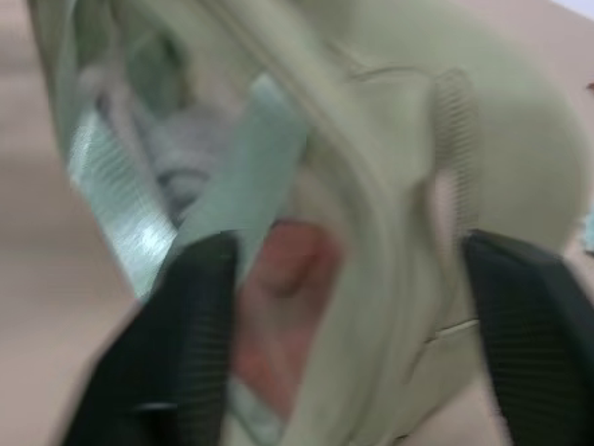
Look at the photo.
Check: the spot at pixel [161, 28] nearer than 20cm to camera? Yes.
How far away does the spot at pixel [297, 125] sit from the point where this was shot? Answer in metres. 0.122m.
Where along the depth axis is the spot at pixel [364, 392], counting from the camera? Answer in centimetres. 13.5cm.
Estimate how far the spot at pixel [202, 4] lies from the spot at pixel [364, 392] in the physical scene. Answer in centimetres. 11.0cm.
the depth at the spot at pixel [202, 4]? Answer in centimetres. 13.9cm.
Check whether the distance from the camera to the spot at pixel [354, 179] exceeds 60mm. Yes.
